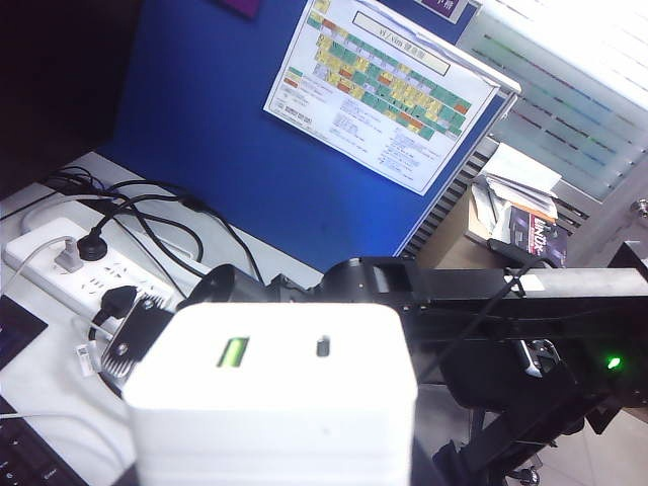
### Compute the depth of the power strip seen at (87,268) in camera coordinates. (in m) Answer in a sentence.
The distance from the camera to the power strip seen at (87,268) is 0.561 m.

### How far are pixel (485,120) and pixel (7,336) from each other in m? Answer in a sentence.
As the crow flies, pixel (485,120) to pixel (7,336) is 0.659 m.

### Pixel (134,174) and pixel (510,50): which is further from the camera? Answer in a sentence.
Of pixel (134,174) and pixel (510,50), the one sitting further away is pixel (510,50).

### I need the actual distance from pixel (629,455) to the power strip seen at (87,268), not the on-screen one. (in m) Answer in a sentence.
Going straight from pixel (629,455) to the power strip seen at (87,268) covers 2.449 m.

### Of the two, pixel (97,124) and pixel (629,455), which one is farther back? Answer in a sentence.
Ranking pixel (97,124) and pixel (629,455) by depth, the farther comes out as pixel (629,455).

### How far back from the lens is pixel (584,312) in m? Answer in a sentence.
Pixel (584,312) appears at a camera distance of 0.361 m.

